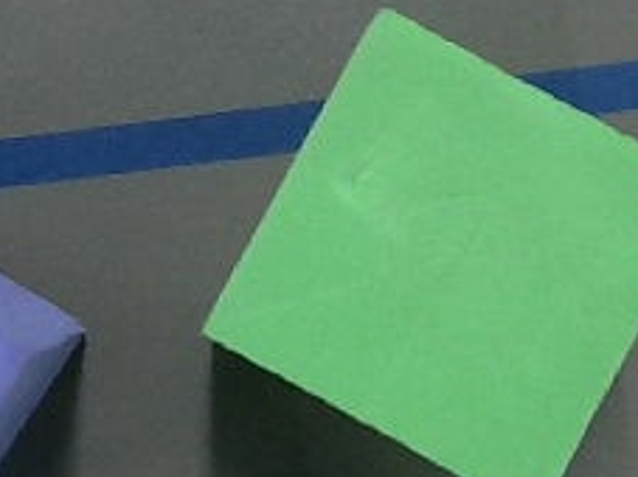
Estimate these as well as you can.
Operator: What's the actual width across the green cube at (456, 262), in m? No need to be exact.
Robot: 0.06 m
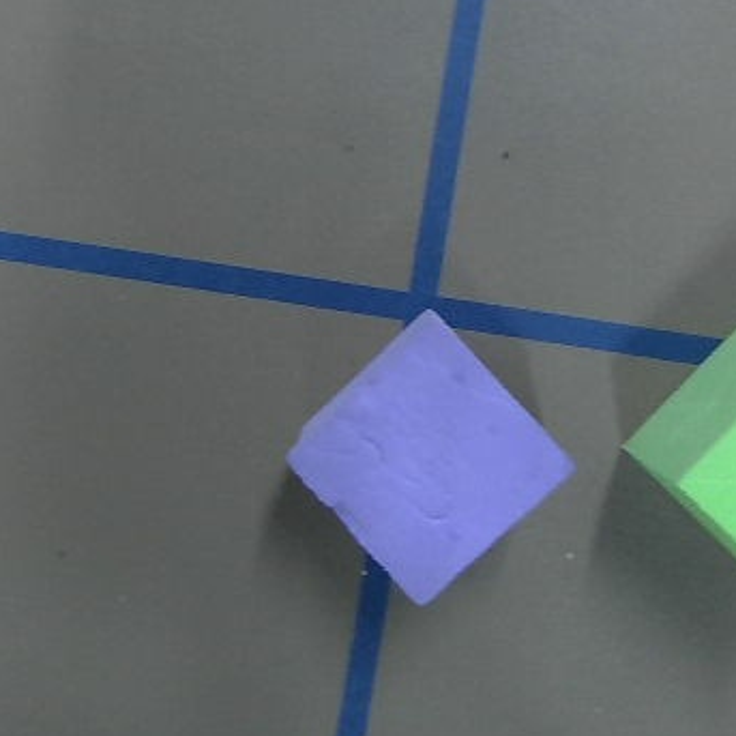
Operator: What's the actual width across the purple cube at (425, 453), in m? No need to be exact.
Robot: 0.06 m
